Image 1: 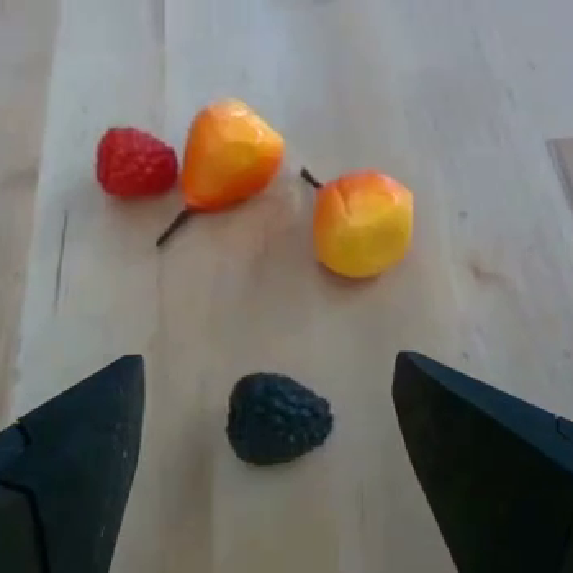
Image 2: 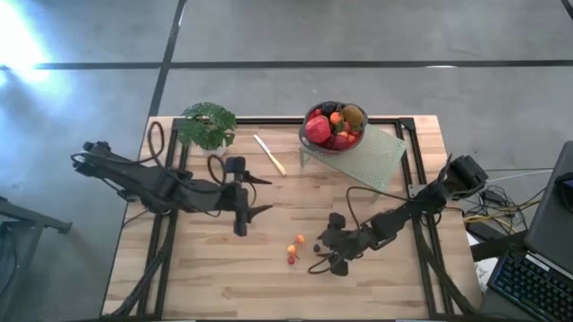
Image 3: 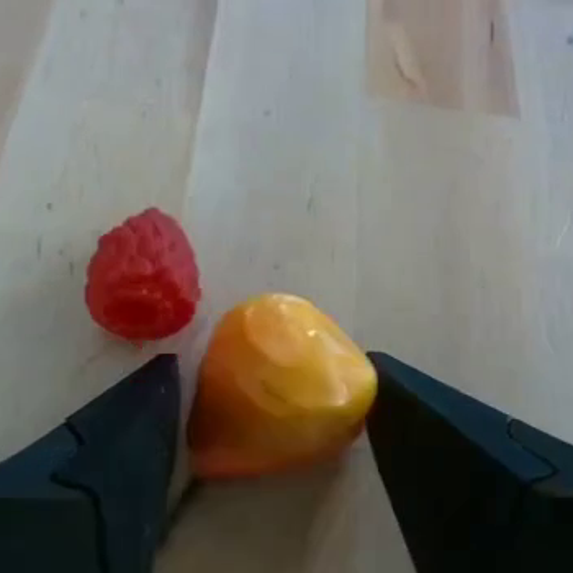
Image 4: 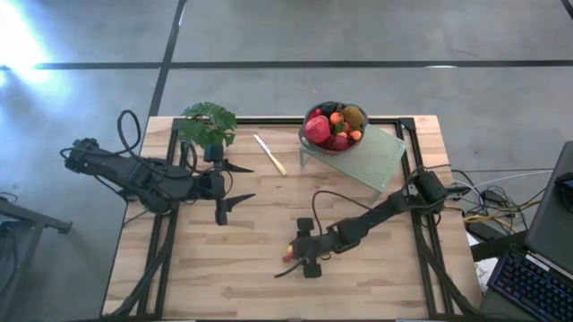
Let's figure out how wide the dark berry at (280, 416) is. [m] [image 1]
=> About 0.027 m, judging by the image.
